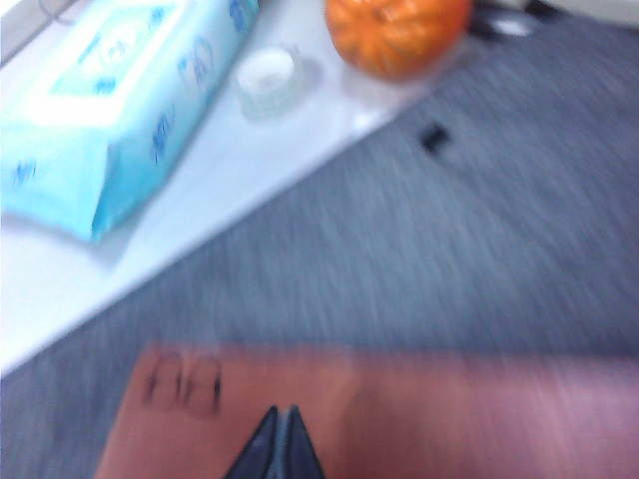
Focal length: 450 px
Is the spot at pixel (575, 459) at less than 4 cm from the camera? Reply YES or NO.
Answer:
NO
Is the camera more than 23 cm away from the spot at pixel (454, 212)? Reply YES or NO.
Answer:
NO
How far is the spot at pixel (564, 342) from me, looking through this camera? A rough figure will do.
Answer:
14 cm
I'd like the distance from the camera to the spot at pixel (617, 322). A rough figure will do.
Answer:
14 cm
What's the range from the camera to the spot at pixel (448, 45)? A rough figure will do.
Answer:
24 cm
